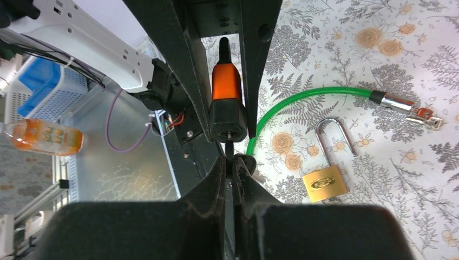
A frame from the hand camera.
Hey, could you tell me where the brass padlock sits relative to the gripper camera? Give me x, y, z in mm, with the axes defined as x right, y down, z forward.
(145, 78, 364)
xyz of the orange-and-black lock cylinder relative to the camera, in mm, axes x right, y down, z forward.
(-2, -8, 135)
